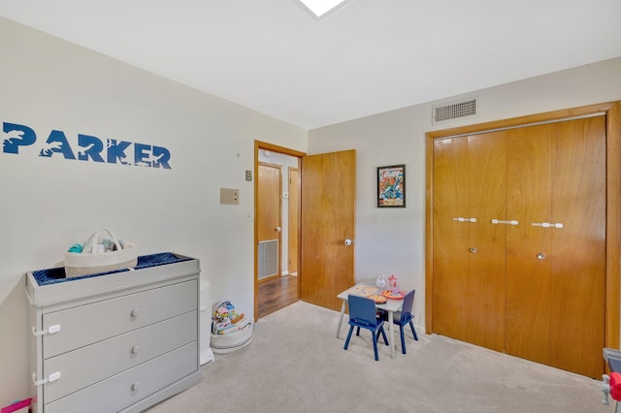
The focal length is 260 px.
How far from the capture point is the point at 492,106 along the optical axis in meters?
2.30

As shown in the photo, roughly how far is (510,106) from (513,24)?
0.91 m

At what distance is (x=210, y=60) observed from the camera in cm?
192

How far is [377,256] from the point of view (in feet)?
9.70

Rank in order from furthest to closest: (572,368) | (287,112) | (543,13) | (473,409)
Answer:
(287,112) > (572,368) > (473,409) > (543,13)

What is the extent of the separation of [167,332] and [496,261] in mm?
2736

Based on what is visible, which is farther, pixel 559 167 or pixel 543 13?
pixel 559 167

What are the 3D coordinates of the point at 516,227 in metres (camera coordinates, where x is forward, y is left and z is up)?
(2.23, -1.79, -0.18)

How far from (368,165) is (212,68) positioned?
189cm

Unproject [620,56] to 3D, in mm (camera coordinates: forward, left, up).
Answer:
(1842, -2221, 1074)

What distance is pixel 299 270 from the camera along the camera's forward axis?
3611 millimetres

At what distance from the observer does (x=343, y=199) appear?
10.5 feet

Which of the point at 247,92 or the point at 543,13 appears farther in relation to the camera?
the point at 247,92

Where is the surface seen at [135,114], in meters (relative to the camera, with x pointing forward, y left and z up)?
(1.99, 1.36, 0.71)

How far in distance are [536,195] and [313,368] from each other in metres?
2.34

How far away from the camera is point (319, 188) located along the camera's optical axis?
3.42 metres

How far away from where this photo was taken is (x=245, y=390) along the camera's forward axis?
72.8 inches

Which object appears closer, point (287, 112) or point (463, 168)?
point (463, 168)

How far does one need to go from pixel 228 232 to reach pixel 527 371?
2.83 m

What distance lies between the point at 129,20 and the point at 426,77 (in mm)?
2114

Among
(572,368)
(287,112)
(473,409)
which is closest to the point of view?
(473,409)

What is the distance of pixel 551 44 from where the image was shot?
66.8 inches

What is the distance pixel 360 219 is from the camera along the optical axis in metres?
3.11
